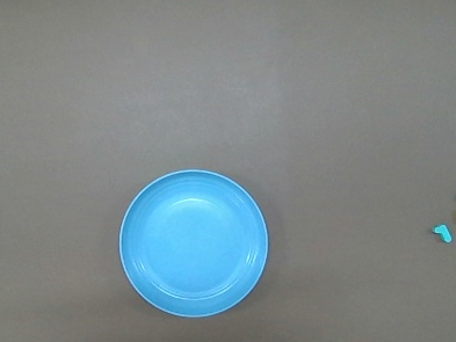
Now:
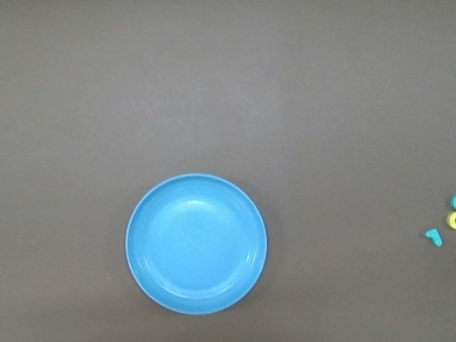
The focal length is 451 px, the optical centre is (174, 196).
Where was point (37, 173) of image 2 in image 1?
[26, 171]
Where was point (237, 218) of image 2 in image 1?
[236, 216]
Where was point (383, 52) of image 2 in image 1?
[388, 39]
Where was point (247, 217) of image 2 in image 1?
[247, 214]
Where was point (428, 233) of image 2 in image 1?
[437, 229]
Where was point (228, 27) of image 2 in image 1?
[224, 14]
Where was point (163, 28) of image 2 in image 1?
[156, 16]
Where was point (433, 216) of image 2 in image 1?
[442, 211]
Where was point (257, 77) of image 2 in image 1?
[255, 67]
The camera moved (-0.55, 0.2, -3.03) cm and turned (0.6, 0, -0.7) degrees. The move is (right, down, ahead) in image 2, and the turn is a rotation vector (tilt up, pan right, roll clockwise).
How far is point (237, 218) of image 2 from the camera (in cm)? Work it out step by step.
Same point in image 1: (236, 216)
Lens distortion: small
With the camera's turn undone = (236, 216) rotated by (-0.6, 0, 0.7) degrees = (236, 221)
Disparity in y = 221 − 218 = 3 px, too small to triangulate
Estimated depth ≈ 64.1 cm
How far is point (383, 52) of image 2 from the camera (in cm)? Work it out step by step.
Same point in image 1: (388, 39)
Lens distortion: small
With the camera's turn undone = (388, 39) rotated by (-0.6, 0, 0.7) degrees = (389, 47)
Disparity in x = 389 − 383 = 6 px, too small to triangulate
Estimated depth ≈ 63.5 cm
